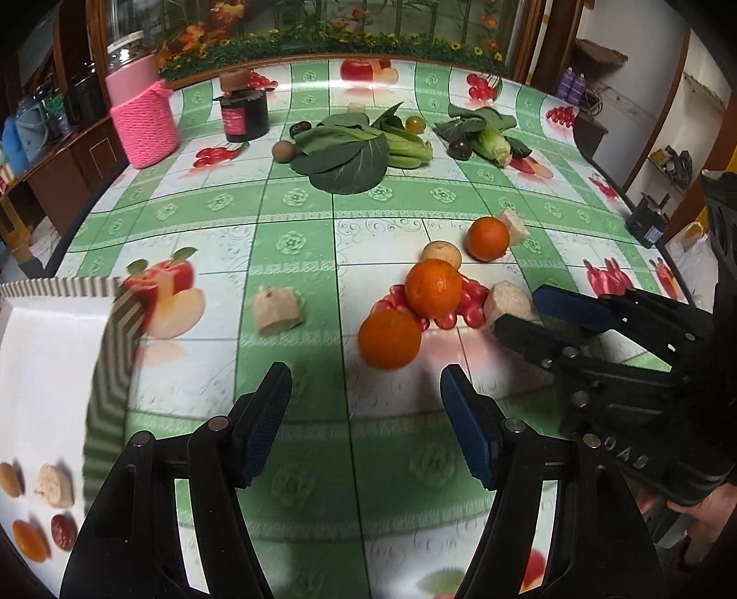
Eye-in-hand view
If you measured from the camera, would the tan round fruit at (441, 255) or the dark jar at (243, 113) be closer?
A. the tan round fruit B. the dark jar
A. the tan round fruit
For this image, determine the depth of the dark plum at (459, 149).
A. 0.129 m B. 0.269 m
B. 0.269 m
How far off is the dark plum at (459, 149) from the tan round fruit at (441, 255)?
A. 0.021 m B. 0.090 m C. 0.185 m D. 0.044 m
C. 0.185 m
